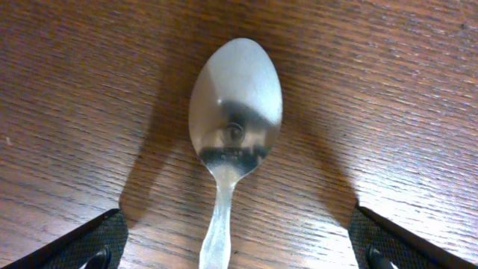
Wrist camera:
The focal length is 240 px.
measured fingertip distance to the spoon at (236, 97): 51mm.
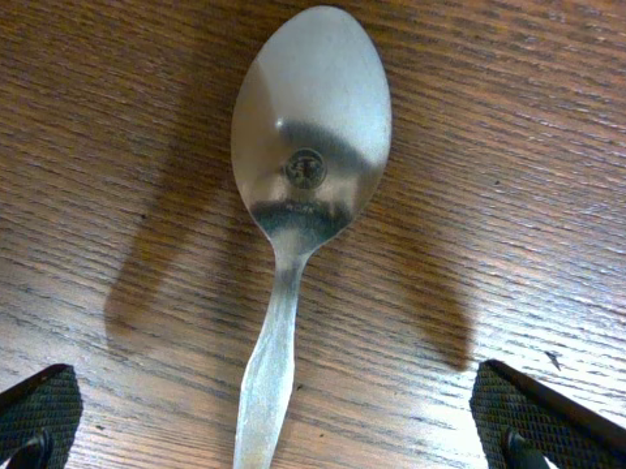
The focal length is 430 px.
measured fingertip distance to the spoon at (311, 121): 58mm.
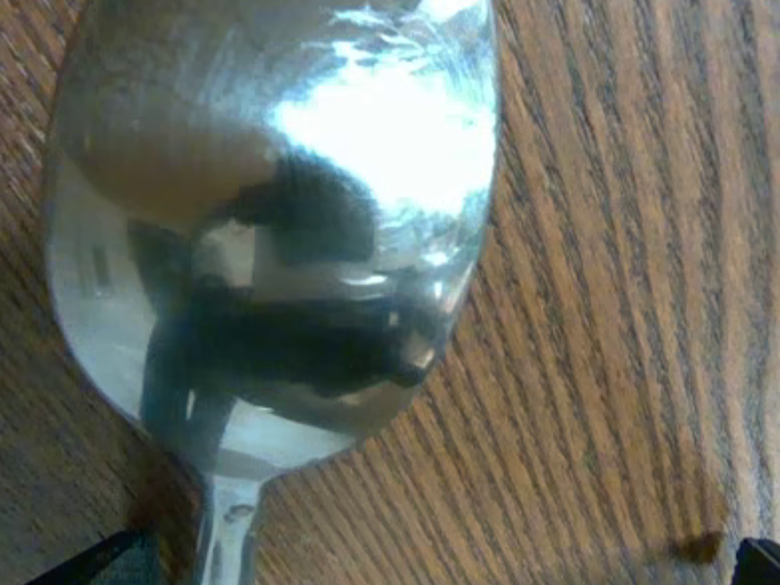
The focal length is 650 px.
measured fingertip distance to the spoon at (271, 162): 63mm.
